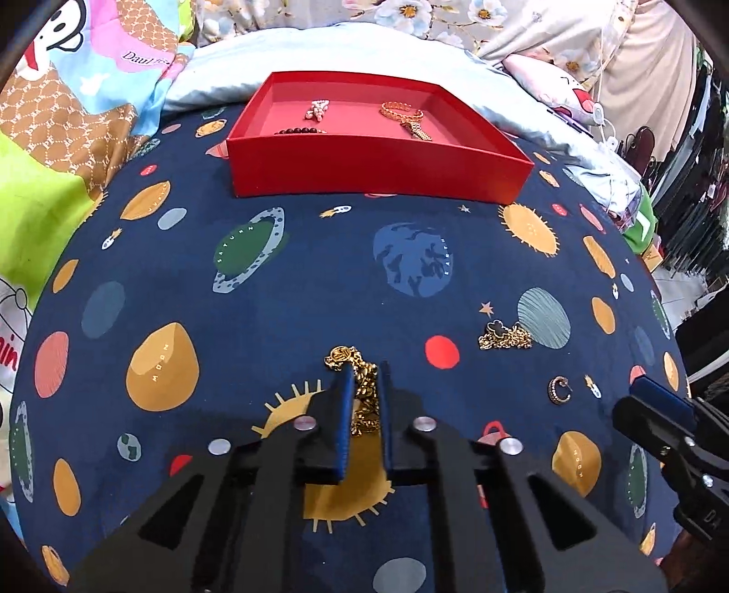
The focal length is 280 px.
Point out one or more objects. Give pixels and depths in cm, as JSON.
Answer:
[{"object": "navy sheet", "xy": [319, 283], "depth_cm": 15.0}]

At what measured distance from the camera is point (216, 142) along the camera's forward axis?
23.4 cm

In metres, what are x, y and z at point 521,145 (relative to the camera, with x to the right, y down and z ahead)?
(0.256, -0.246, 0.359)

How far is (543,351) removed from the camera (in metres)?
0.148

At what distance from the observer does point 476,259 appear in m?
0.180

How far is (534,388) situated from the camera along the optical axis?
0.135 m

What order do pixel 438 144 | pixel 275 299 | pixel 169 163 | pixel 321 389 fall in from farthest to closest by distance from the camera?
1. pixel 169 163
2. pixel 438 144
3. pixel 275 299
4. pixel 321 389

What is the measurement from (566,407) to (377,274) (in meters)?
0.144

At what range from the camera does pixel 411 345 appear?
14.0 cm

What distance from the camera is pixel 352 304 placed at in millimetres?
147

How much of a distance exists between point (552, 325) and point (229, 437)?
0.201m

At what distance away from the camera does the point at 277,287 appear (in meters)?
0.146

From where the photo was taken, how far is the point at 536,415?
0.125 metres

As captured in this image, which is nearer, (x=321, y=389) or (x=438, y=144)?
(x=321, y=389)

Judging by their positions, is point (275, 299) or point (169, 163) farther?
point (169, 163)

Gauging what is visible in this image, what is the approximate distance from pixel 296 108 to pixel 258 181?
0.200 metres

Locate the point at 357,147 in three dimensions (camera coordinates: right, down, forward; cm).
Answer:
(-0.4, -9.7, 16.5)

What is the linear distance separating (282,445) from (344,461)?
17 mm
